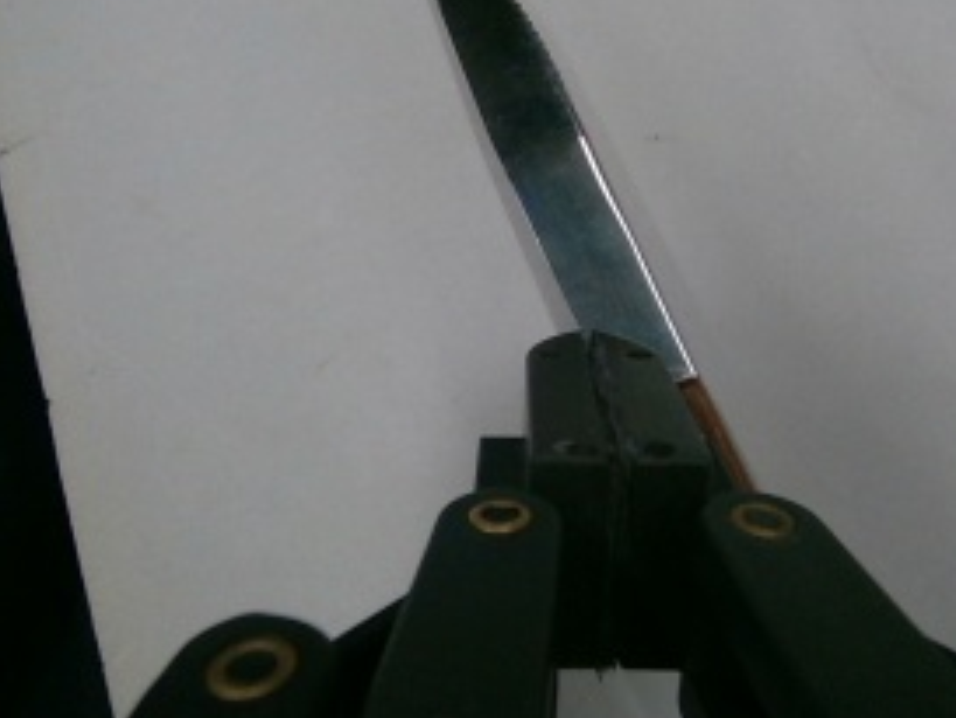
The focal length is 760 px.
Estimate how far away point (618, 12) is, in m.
0.139
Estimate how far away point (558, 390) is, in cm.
8.5
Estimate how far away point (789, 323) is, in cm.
11.5
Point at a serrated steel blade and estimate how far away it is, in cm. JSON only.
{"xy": [541, 141], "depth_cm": 12.8}
